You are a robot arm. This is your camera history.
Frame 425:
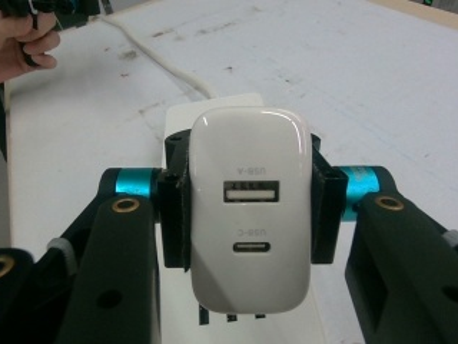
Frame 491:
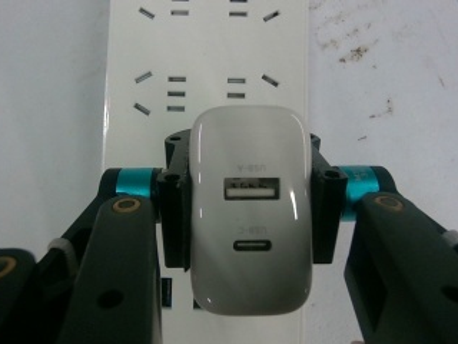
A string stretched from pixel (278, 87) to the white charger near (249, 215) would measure 6.8 cm.
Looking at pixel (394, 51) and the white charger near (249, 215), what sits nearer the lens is the white charger near (249, 215).
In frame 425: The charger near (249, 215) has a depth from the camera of 8.4 cm.
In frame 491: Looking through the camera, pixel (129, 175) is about 8.8 cm away.
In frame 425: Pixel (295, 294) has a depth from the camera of 8.6 cm.
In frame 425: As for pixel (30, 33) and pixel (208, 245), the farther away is pixel (30, 33).
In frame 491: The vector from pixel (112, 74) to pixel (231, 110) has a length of 6.9 cm.
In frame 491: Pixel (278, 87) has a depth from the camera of 13.1 cm.
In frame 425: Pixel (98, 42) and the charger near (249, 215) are 49.8 cm apart.
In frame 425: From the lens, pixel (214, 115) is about 8.5 cm away.
